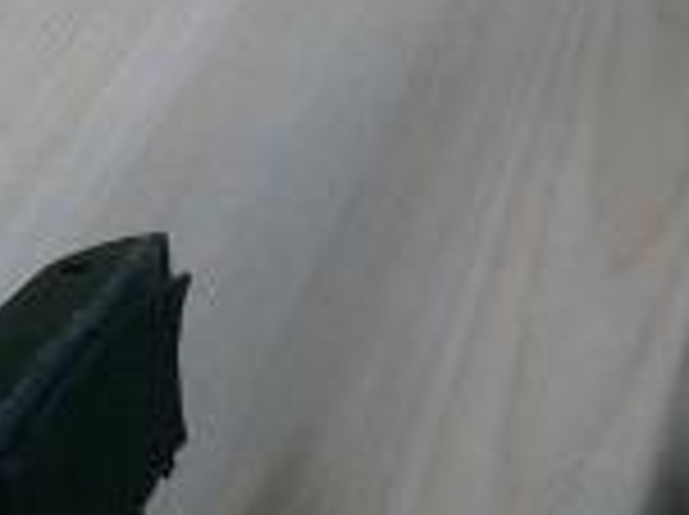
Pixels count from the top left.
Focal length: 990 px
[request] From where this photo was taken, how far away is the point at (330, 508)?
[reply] 4.7 in
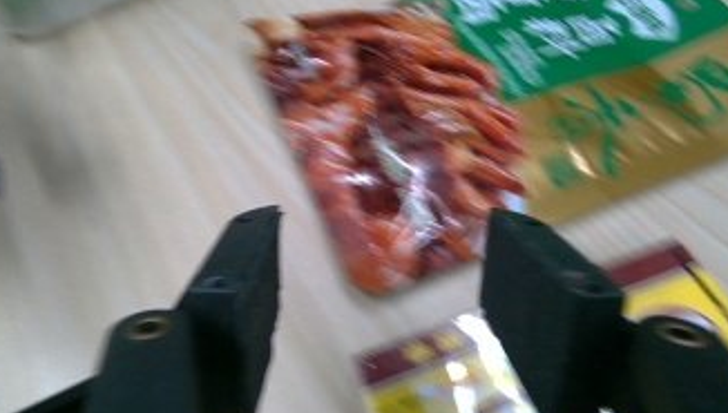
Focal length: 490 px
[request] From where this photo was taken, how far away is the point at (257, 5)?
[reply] 10.9 in
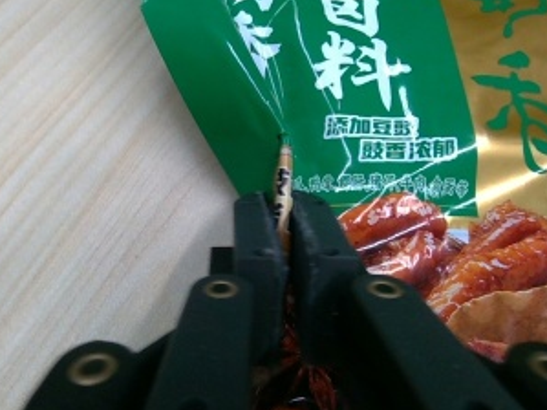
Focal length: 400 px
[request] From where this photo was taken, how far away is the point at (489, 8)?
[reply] 5.3 in
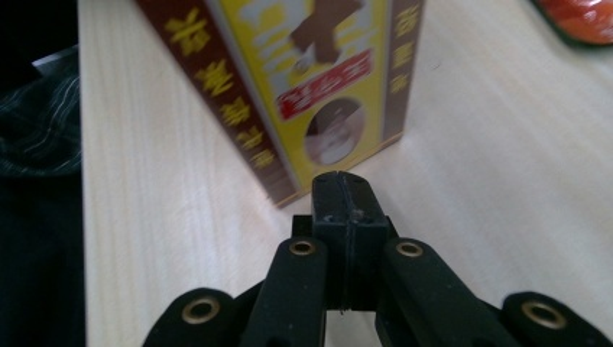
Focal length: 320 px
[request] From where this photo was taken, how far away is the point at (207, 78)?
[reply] 2.5 in
